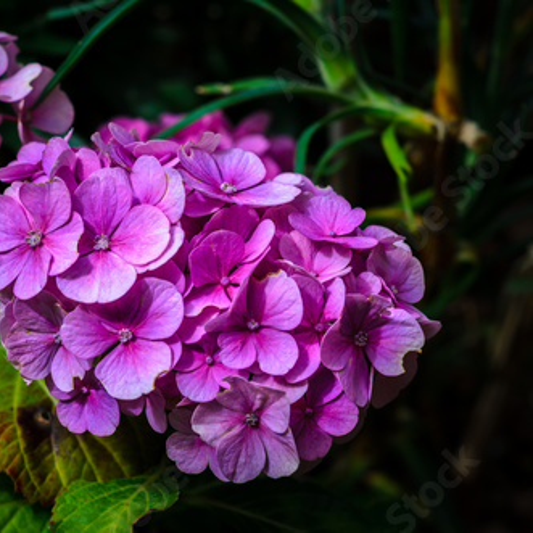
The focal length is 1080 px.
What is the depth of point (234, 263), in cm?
36.7
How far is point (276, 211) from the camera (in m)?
0.385
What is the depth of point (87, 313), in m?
0.362
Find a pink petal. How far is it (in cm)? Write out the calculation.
Location: (134, 367)
Edges: (103, 384), (169, 350)
Apparent span = √((169 − 103)² + (384 − 350)²) = 74 px
Real span ≈ 2.4 cm
Depth = focal length × real span ÷ apparent span = 1080 × 2.4 ÷ 74 = 35.0 cm
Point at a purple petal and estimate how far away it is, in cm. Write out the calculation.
Location: (97, 277)
Edges: (58, 285), (134, 271)
Apparent span = √((134 − 58)² + (285 − 271)²) = 77 px
Real span ≈ 2.6 cm
Depth = focal length × real span ÷ apparent span = 1080 × 2.6 ÷ 77 = 36.5 cm
